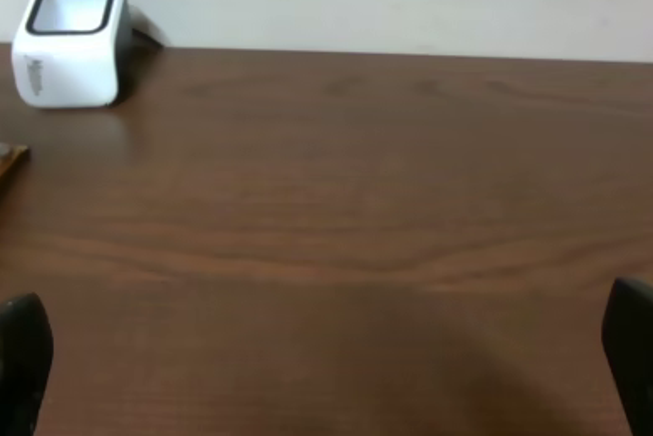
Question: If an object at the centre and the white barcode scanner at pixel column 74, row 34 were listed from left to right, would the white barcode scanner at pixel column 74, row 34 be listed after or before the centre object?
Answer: before

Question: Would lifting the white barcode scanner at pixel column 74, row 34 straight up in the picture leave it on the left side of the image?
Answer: yes

